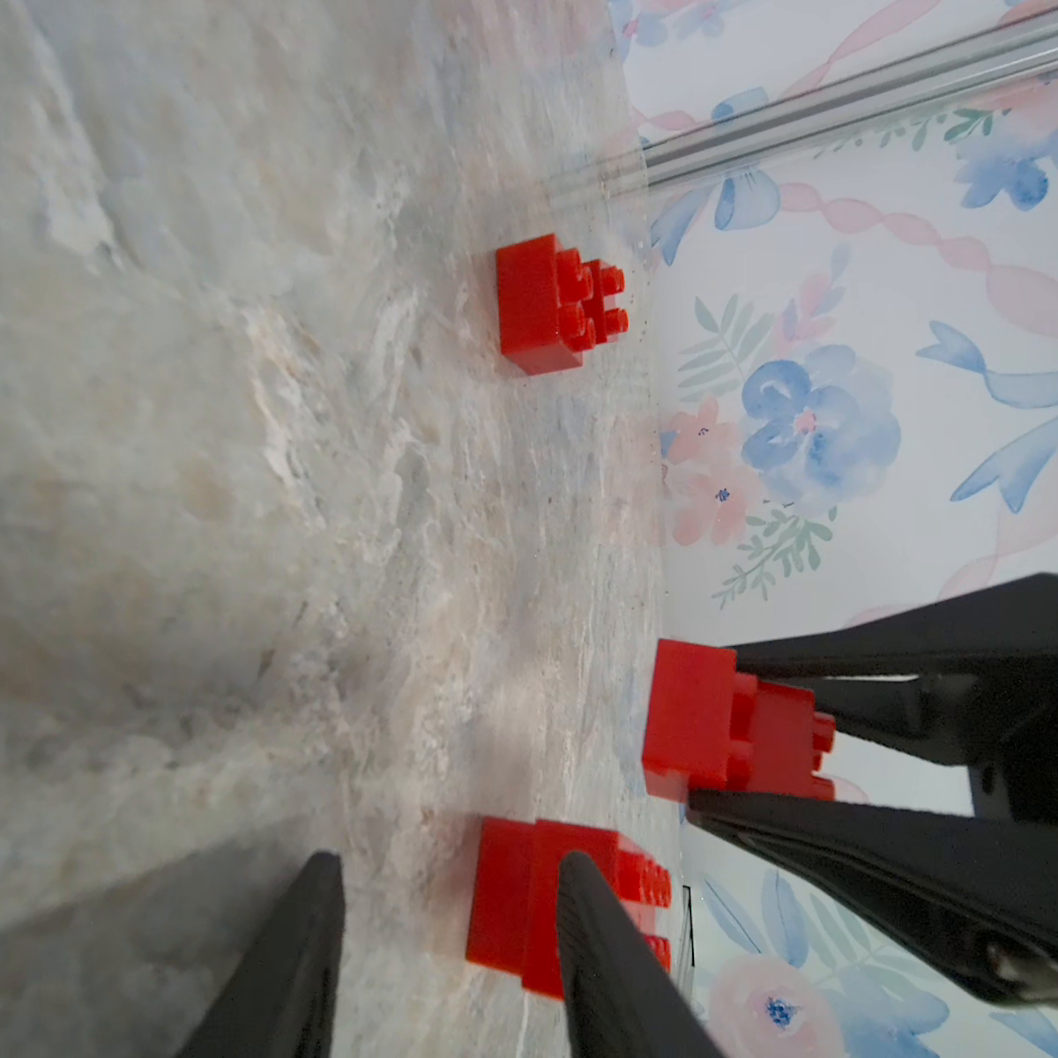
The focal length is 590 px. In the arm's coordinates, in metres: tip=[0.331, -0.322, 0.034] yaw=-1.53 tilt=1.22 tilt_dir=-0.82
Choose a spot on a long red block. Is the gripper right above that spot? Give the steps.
Long red block: pixel (737, 733)
Where the gripper would land: (348, 856)
Offset right in the image ~ 0.079 m
Offset up in the image ~ 0.014 m
Image right, in the arm's axes = (cos(yaw), sin(yaw)) = (cos(-1.53), sin(-1.53)) = (0.041, -0.999)
Image up, in the arm's axes = (-sin(yaw), cos(yaw)) = (0.999, 0.041)
Move = offset right * image right + offset up * image up = 0.079 * (0.041, -0.999) + 0.014 * (0.999, 0.041) = (0.017, -0.078) m
Target = tip + move = (0.331, -0.322) + (0.017, -0.078) = (0.348, -0.400) m
Length of the move = sqrt(0.017**2 + (-0.078)**2) = 0.080 m
Lined up (within 0.02 m)? 0.080 >= 0.02, so no
